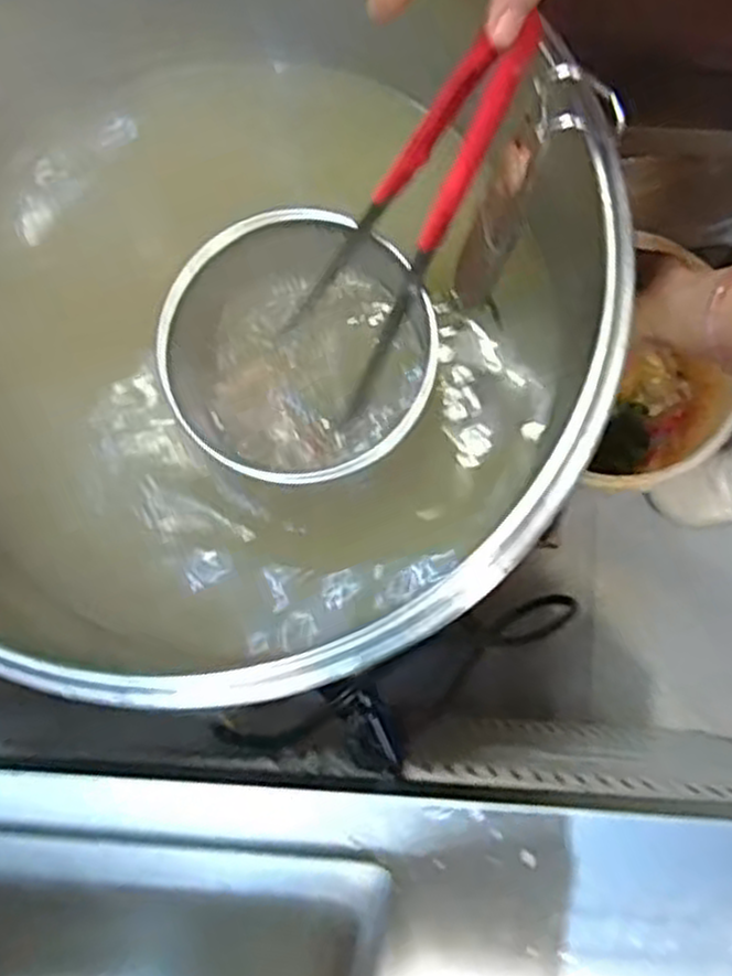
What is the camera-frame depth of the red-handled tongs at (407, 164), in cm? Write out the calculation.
Opposite edges: (538, 14), (341, 421)
Actual span parallel to the image plane ~ 25.1 cm
Span in pixels = sqrt((538 - 341)**2 + (421 - 14)**2) = 452 px
Focal length ~ 870 px
Depth = focal length * actual span / span in pixels = 870 * 25.1 / 452 = 48.3 cm
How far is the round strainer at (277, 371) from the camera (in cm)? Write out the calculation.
Opposite edges: (155, 346), (436, 346)
Actual span parallel to the image plane ~ 17.4 cm
Span in pixels = 436 - 155 = 281 px
Depth = focal length * actual span / span in pixels = 870 * 17.4 / 281 = 53.9 cm
